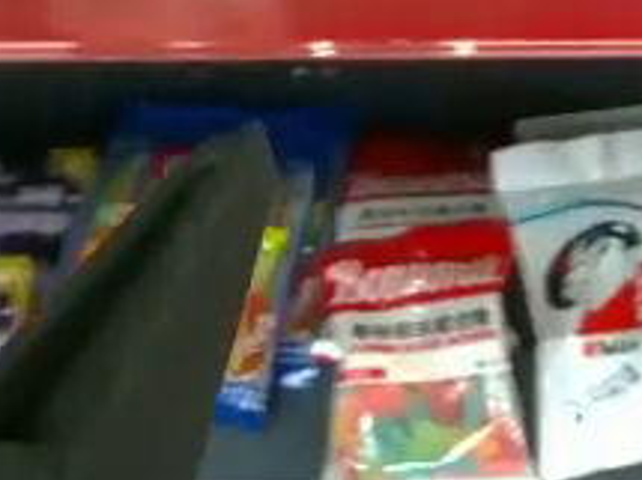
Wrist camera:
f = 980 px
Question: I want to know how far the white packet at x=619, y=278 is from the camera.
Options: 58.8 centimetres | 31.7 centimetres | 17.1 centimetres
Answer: 58.8 centimetres

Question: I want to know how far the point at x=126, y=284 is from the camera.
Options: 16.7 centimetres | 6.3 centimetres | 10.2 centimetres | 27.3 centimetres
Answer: 10.2 centimetres

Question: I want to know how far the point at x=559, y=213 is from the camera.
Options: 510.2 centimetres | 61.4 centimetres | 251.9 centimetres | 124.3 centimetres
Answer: 61.4 centimetres

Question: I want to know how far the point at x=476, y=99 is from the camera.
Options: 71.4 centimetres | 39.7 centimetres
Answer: 71.4 centimetres

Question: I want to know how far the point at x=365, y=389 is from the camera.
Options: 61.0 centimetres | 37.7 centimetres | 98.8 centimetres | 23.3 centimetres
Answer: 61.0 centimetres

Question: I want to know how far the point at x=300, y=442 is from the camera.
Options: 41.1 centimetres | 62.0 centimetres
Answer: 62.0 centimetres

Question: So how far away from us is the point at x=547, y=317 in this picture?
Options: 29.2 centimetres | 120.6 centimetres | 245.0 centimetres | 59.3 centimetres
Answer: 59.3 centimetres

